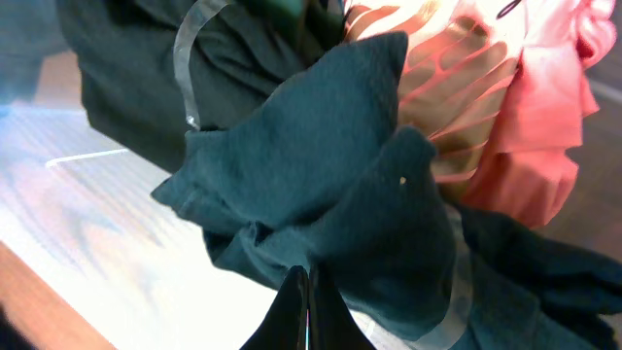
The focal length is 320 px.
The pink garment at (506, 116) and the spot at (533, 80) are 17 millimeters apart.
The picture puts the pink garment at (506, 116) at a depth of 136 millimeters.
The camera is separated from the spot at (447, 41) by 141 millimeters.
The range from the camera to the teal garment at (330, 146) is 96 millimeters.
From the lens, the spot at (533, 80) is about 131 millimeters away.
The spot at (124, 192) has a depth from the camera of 285 millimeters.
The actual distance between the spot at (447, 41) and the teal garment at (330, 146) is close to 88 millimeters.
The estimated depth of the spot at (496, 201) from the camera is 147 millimeters.
